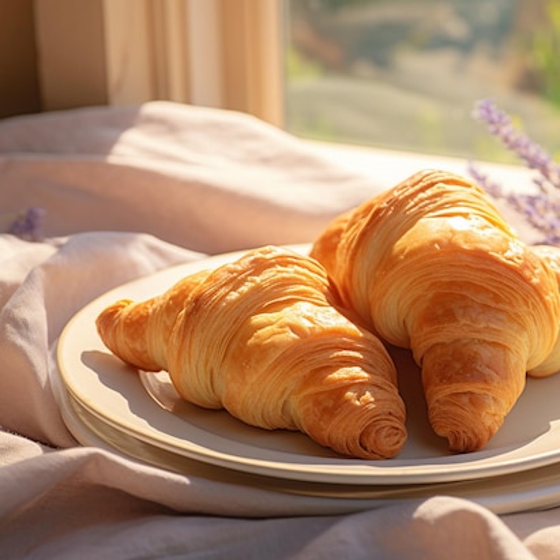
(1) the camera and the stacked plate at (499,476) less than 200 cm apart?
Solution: Yes.
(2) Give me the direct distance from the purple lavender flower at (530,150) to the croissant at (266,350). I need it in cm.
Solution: 25.9 cm.
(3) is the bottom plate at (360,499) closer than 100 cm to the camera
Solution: Yes.
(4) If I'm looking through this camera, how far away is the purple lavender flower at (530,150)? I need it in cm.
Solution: 91.1 cm.
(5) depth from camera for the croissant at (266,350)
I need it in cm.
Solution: 70.4 cm.
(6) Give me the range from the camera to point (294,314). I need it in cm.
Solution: 71.5 cm.
